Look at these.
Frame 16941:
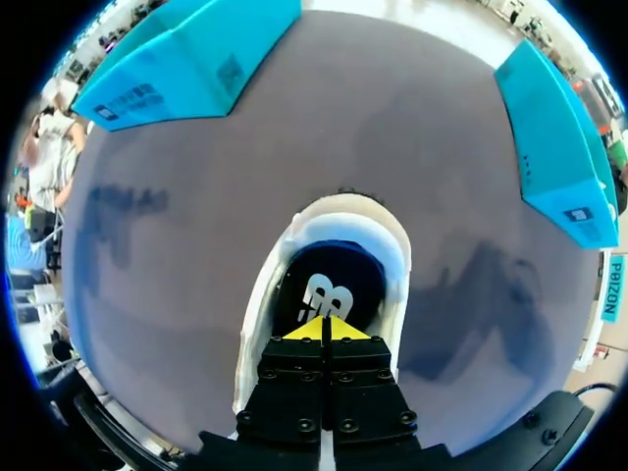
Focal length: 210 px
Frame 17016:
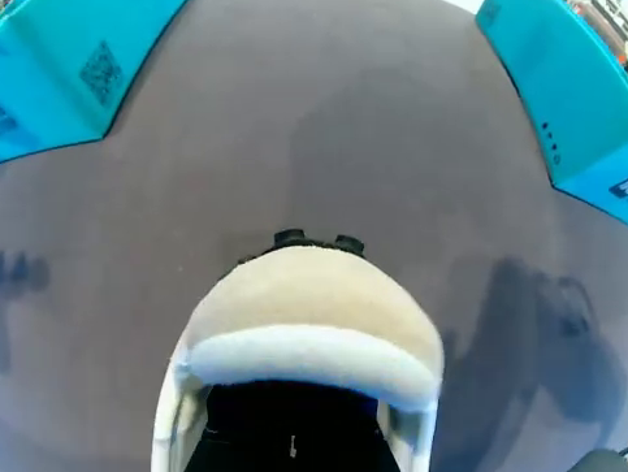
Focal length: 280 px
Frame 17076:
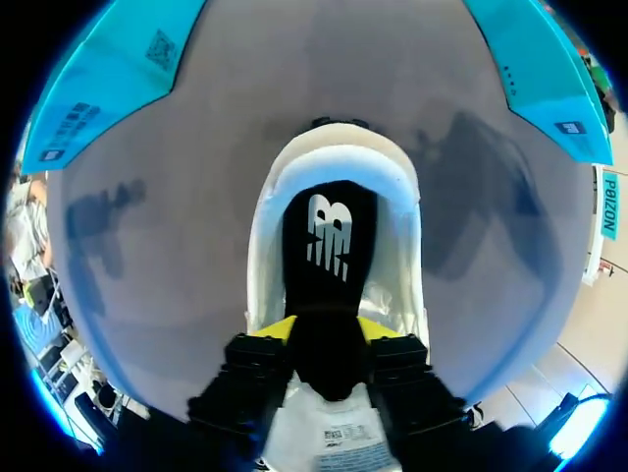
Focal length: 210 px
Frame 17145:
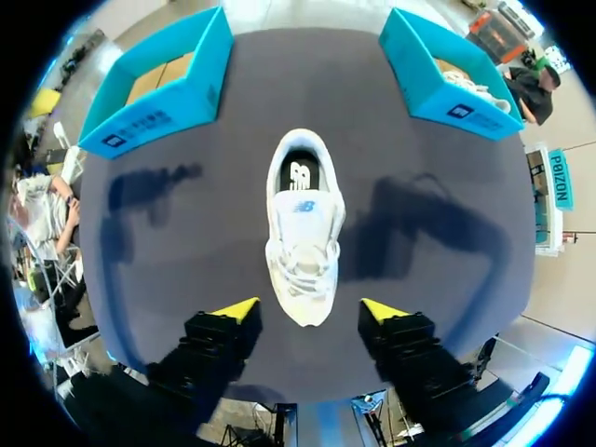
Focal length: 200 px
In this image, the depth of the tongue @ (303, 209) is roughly 0.22 m.
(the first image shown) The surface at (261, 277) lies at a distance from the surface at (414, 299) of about 0.15 m.
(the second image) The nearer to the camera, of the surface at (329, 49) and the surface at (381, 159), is the surface at (381, 159).
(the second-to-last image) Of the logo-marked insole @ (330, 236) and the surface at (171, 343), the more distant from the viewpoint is the surface at (171, 343).
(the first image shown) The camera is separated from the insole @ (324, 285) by 0.11 m.
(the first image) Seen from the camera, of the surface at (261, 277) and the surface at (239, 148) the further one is the surface at (239, 148).
